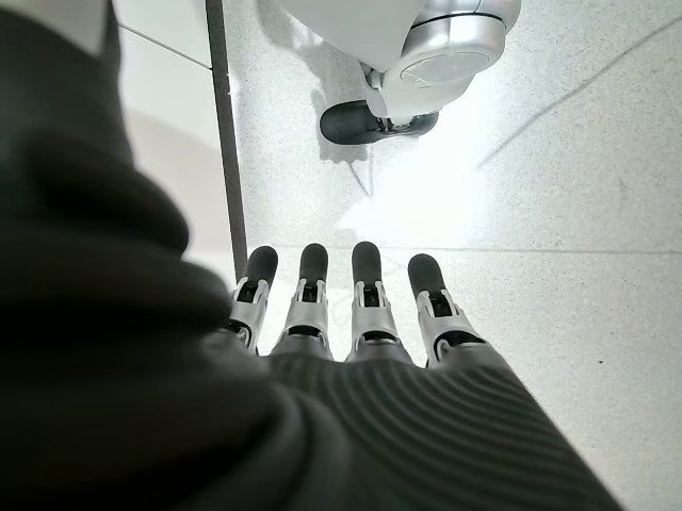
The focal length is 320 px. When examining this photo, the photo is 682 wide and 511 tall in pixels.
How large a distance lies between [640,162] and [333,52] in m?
0.463

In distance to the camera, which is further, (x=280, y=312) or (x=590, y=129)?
(x=280, y=312)

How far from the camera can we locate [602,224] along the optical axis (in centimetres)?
45.3

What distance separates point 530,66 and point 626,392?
522 mm

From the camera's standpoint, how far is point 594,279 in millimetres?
471

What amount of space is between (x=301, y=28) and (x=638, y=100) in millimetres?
481

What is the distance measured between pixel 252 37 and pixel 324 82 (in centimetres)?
13.6

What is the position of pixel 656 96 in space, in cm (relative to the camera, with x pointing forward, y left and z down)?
(40.5, -45.8, -21.6)

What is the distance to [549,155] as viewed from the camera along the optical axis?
0.446 meters

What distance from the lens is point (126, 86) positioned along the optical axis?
12.33 inches

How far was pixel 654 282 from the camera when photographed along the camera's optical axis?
1.497 feet

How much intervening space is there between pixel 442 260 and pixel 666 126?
0.340 metres

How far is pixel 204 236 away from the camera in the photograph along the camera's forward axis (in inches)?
17.24

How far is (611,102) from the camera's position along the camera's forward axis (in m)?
0.417

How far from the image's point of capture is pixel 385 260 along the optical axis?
1.771 ft

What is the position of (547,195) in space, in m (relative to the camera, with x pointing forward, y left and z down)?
(0.459, -0.339, -0.092)

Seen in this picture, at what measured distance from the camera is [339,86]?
1.610 feet

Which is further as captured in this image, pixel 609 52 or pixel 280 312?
pixel 280 312

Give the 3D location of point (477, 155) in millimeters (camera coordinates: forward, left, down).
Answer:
(466, -242, -151)

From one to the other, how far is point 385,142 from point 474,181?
0.147 meters
